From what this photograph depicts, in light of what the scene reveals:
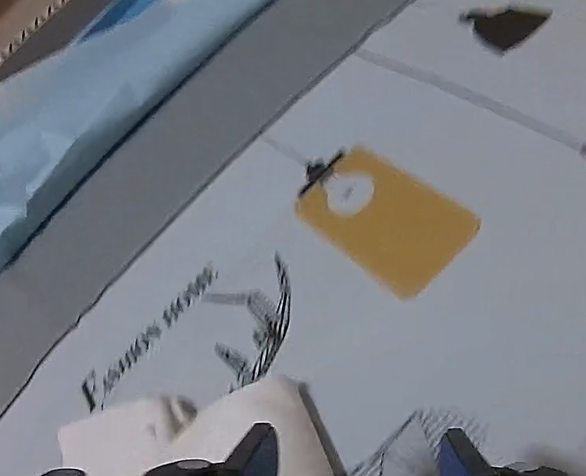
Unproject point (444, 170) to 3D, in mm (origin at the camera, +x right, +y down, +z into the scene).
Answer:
(85, -39, 324)

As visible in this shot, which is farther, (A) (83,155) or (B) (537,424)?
(A) (83,155)

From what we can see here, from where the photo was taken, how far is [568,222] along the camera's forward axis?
266 millimetres

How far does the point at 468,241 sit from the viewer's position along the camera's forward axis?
0.290 metres

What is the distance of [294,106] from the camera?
0.429m

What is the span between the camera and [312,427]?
0.272 metres

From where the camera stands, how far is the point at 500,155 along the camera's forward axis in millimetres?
310

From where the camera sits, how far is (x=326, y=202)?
1.163 feet

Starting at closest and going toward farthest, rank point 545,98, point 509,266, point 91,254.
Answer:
1. point 509,266
2. point 545,98
3. point 91,254

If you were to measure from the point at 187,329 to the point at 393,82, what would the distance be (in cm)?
21.3

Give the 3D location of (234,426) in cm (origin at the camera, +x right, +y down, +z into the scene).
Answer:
(-3.1, 9.5, 28.7)

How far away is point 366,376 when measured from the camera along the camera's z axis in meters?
0.274

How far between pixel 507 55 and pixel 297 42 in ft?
0.632

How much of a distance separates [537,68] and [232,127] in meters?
0.232

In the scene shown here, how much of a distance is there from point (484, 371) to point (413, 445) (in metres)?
0.046

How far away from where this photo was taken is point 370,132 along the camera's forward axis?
372mm

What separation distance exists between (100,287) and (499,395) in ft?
0.993

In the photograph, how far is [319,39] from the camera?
469mm

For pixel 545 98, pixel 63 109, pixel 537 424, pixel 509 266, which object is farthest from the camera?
pixel 63 109

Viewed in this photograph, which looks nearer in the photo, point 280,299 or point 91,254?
point 280,299

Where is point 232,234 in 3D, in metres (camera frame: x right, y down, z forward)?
(-0.039, -0.002, 0.380)

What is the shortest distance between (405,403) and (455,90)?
207 mm
